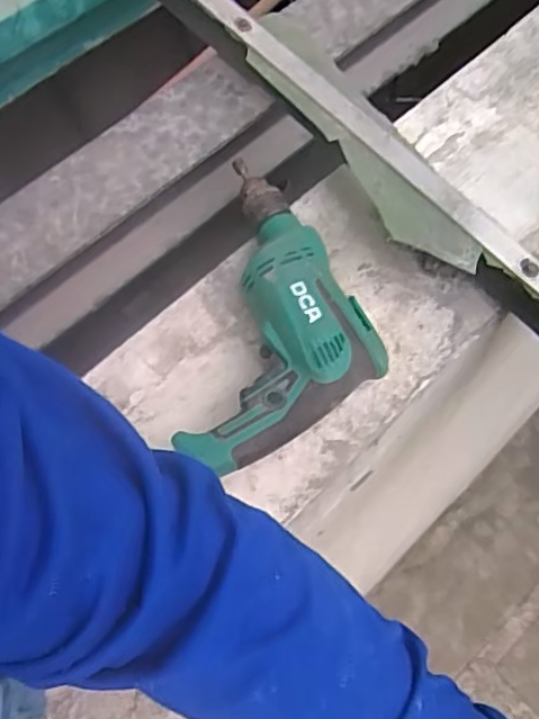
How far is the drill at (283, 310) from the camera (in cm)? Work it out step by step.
Edge pixels: (281, 190), (217, 475)
True size ~ 26.4 cm
Size in the image = sqrt((281 - 217)**2 + (475 - 190)**2) = 292 px
Focal length ~ 660 px
Depth = focal length * true size / size in the image = 660 * 26.4 / 292 = 59.7 cm
